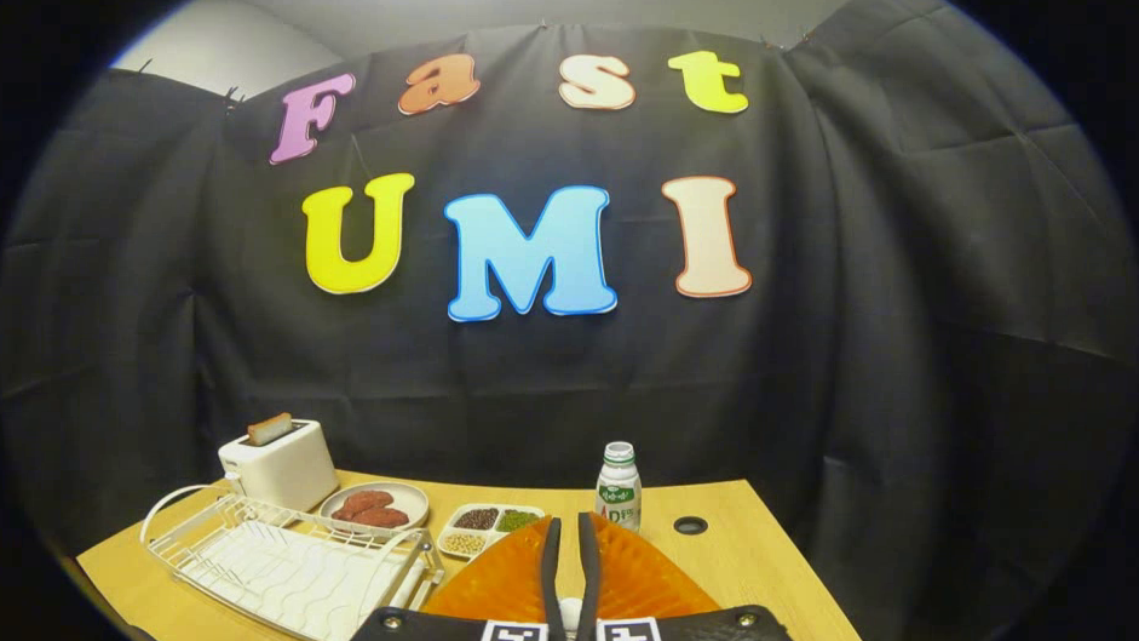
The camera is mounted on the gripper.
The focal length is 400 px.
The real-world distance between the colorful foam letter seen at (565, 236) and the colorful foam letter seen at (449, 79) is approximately 59.9 centimetres.
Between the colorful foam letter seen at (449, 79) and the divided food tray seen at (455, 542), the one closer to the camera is the divided food tray.
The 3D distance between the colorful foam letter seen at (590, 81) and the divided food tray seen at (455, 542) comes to 110.0 centimetres.
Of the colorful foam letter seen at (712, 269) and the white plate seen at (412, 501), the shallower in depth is the white plate.
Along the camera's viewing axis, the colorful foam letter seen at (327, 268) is 76.2 centimetres out.
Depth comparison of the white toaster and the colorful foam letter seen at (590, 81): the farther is the colorful foam letter.
